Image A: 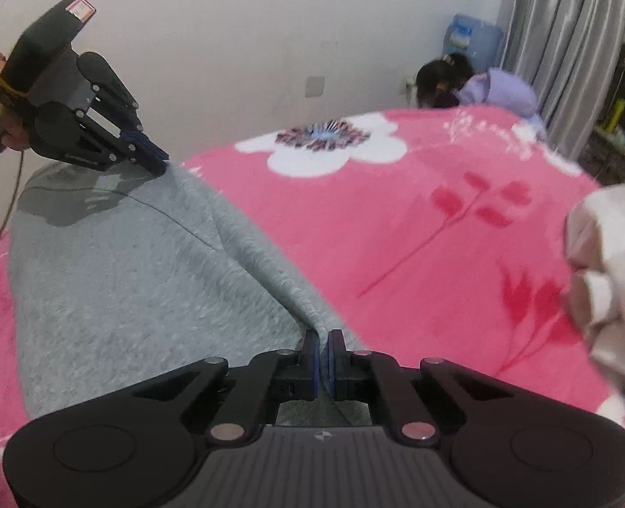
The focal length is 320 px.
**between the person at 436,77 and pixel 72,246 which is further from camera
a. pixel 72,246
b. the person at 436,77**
b

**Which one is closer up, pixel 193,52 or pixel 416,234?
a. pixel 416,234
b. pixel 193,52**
a

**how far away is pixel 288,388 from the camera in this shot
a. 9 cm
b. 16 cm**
a

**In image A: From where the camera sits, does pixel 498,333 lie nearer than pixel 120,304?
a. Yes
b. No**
b

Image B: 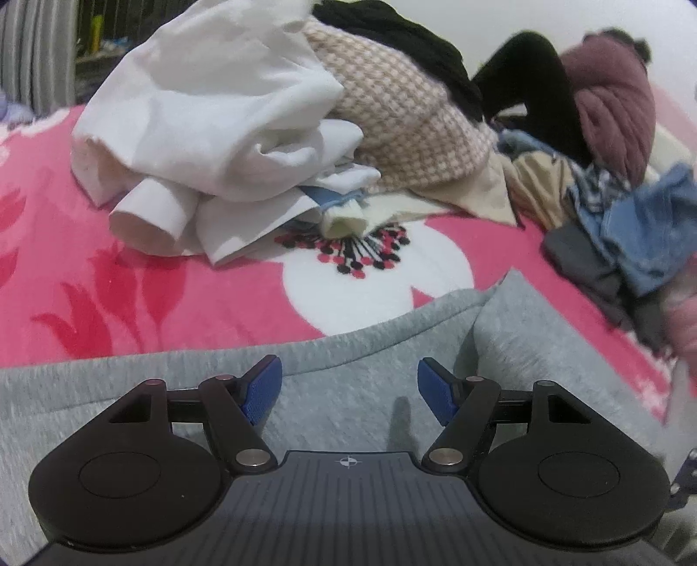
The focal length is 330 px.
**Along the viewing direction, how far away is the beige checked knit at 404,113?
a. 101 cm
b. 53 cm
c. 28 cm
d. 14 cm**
c

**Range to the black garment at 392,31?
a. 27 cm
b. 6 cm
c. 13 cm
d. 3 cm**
a

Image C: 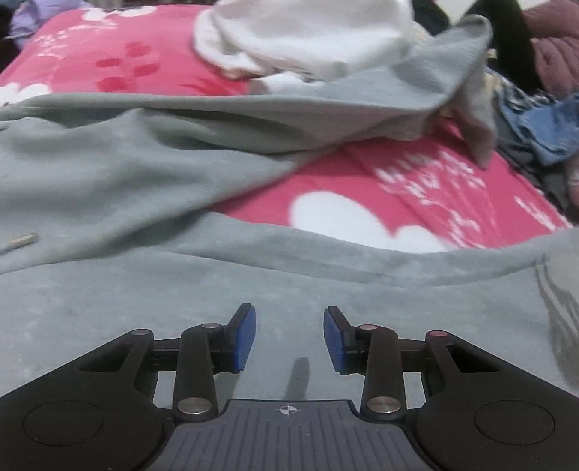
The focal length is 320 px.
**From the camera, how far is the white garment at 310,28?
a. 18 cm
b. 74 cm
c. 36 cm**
c

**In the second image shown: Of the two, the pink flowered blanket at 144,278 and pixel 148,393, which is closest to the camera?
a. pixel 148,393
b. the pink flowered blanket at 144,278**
a

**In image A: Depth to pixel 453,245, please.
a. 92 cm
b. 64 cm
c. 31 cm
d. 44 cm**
c

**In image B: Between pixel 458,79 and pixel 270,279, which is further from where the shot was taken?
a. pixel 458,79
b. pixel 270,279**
a

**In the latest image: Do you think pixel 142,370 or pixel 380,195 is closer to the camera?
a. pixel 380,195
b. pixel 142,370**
b

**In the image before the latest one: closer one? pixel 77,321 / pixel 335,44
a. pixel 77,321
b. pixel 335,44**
a

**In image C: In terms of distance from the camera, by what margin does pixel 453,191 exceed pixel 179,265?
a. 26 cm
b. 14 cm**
b

